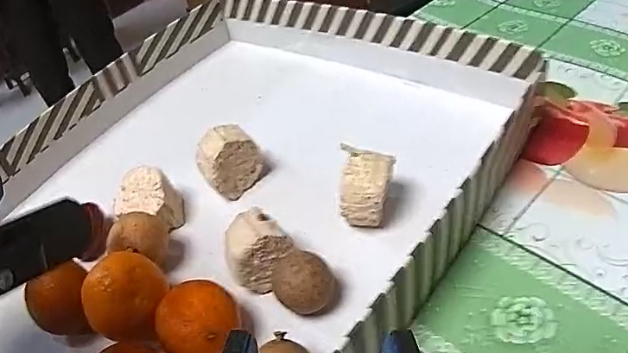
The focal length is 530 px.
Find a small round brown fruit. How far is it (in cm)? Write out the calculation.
Pixel: (304, 283)
Opposite edges: (280, 259), (327, 306)
Apparent size = √((327 − 280)² + (306 − 259)²) = 66 px
True size ≈ 2.3 cm
Distance from the camera = focal length × true size / apparent size = 530 × 2.3 / 66 = 18.5 cm
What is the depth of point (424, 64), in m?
0.267
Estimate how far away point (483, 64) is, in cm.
24.4
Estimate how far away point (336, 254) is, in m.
0.207
